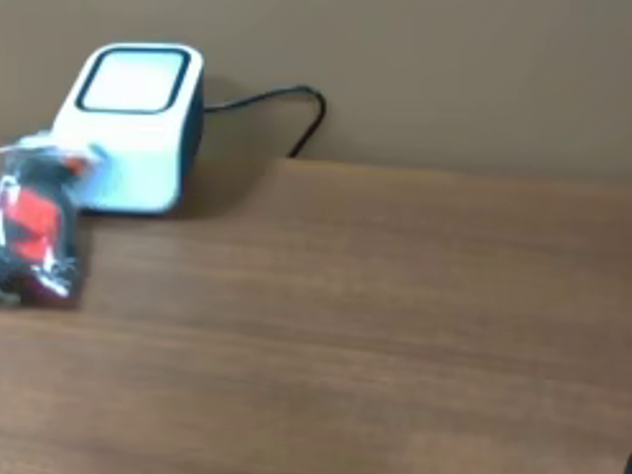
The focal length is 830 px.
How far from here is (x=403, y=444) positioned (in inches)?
14.67

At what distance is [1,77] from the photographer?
66.3 centimetres

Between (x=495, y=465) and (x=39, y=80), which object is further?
(x=39, y=80)

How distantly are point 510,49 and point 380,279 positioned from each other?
0.699 feet

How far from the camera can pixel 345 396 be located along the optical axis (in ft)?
1.308

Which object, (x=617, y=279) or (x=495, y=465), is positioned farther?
(x=617, y=279)

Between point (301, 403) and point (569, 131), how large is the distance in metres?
0.333

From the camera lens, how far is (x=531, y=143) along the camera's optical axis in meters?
0.628

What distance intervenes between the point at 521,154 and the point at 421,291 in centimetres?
20.0

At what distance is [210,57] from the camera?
63.0 centimetres

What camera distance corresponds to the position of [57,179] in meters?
0.524

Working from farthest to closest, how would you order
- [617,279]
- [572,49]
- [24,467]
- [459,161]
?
[459,161], [572,49], [617,279], [24,467]

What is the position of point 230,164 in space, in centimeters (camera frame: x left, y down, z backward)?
(6.7, -5.6, -63.4)

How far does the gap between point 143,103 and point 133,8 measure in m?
0.112

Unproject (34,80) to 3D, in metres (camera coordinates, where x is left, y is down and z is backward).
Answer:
(0.234, -0.130, -0.660)

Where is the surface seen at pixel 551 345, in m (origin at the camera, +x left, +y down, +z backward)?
(-0.117, 0.054, -0.439)

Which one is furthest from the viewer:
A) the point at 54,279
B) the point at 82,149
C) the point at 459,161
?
the point at 459,161

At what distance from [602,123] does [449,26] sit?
0.425 feet

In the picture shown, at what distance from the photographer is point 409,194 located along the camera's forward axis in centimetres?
58.8

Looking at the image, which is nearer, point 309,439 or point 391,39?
point 309,439

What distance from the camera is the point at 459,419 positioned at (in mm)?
388

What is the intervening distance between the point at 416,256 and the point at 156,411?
0.661ft

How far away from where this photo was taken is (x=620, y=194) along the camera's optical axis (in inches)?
23.34
